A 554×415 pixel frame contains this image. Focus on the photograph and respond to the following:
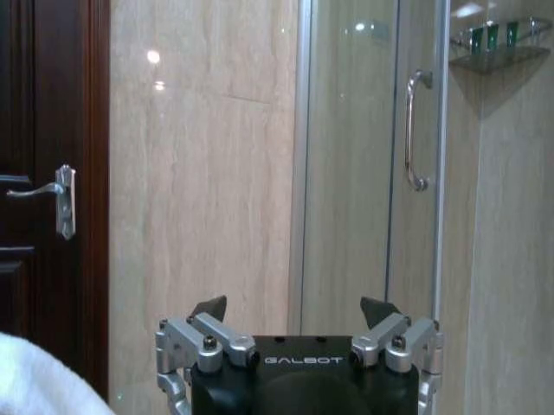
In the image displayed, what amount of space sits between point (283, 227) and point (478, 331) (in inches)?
33.73

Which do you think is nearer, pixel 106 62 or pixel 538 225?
pixel 106 62

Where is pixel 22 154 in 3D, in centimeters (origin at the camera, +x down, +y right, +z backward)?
(-10.2, -63.1, -68.4)

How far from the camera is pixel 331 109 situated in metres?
0.737

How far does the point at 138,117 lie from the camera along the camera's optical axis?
0.692 m

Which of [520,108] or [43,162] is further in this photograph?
[520,108]

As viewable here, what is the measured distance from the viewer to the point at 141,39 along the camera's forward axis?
689mm

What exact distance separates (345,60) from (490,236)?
82.9 cm

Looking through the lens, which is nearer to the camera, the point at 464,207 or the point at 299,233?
the point at 299,233

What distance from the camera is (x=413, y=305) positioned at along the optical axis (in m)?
0.484

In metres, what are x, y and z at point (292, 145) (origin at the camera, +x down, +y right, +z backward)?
(-0.144, 0.032, -0.835)

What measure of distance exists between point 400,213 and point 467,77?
876mm

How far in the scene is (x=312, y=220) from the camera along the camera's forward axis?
0.803m

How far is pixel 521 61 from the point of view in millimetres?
1010

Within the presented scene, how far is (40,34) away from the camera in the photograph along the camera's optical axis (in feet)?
2.251

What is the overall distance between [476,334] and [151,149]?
4.098 ft

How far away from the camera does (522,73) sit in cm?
100.5
